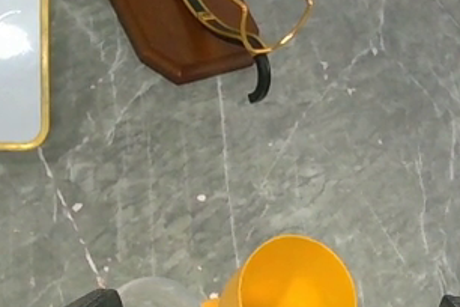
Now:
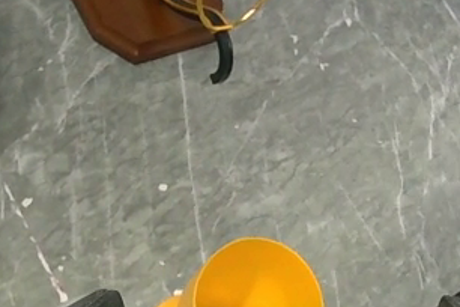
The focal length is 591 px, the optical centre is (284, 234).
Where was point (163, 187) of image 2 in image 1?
[201, 197]
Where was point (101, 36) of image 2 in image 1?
[148, 59]
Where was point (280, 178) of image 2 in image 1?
[310, 193]
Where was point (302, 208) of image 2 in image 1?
[331, 221]
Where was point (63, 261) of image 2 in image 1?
[109, 262]
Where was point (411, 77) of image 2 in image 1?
[433, 103]
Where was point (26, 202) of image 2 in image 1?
[76, 207]
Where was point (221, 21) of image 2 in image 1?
[261, 45]
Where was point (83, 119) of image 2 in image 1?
[130, 133]
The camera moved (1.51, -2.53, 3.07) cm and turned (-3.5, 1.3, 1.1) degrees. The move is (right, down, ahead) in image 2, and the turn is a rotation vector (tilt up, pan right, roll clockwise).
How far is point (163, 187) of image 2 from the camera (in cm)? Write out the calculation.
Same point in image 1: (201, 197)
Lens distortion: small
Corrected for the turn = (201, 197) rotated by (3.5, -1.3, -1.1) degrees = (186, 162)
Disparity in y = 162 - 187 = -25 px
Pixels from centre = 162 - 234 = -72 px
Depth = (focal length * move down - pixels from centre * move ahead) / disparity = (591 * (-2.53) - (-72) * 3.07) / (-25) = (-1495.23 - (-221.04)) / (-25) = -1274.19 / (-25) = 51.0 cm
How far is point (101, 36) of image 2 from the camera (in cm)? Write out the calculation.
Same point in image 1: (148, 59)
Lens distortion: small
Corrected for the turn = (148, 59) rotated by (3.5, -1.3, -1.1) degrees = (127, 21)
Disparity in x = 127 - 101 = 26 px
Pixels from centre = 127 - 284 = -157 px
Depth = (focal length * move right - pixels from centre * move ahead) / disparity = (591 * 1.51 - (-157) * 3.07) / 26 = (892.41 - (-481.99)) / 26 = 1374.4 / 26 = 52.9 cm
